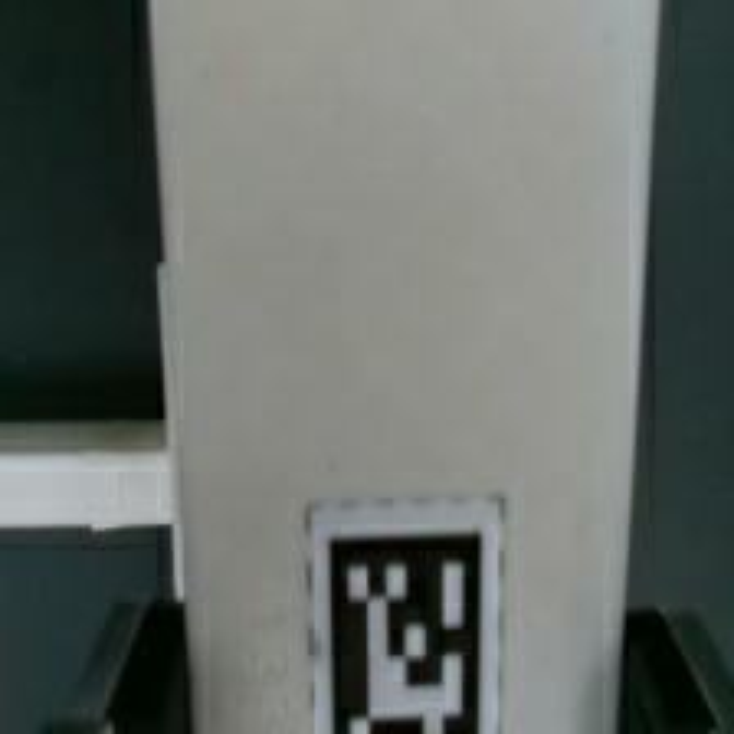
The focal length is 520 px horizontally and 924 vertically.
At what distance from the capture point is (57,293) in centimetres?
26.2

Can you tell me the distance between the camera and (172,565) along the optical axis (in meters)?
0.28

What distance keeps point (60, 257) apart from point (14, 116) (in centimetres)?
4.2

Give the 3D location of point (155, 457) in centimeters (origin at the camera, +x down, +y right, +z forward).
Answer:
(2.7, -10.9, 26.1)

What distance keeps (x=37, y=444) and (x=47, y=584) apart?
0.05 m

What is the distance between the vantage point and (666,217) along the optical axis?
0.862 ft

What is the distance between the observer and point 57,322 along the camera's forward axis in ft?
0.87

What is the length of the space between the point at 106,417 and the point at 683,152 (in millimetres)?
303

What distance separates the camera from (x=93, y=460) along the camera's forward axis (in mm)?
258

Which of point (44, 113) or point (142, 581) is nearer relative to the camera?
point (44, 113)

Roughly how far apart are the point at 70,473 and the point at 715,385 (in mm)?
333

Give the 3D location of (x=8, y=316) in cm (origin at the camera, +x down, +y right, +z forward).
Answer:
(-1.3, -18.5, 26.3)

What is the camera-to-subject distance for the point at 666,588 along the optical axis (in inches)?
11.50

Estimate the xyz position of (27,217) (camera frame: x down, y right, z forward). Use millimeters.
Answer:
(-40, -171, 257)

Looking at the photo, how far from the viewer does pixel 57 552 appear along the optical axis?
27.8 cm

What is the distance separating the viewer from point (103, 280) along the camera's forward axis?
10.30 inches

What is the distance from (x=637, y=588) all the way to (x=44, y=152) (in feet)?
1.11

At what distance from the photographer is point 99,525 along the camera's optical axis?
26.4cm

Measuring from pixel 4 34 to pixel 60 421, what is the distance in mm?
109
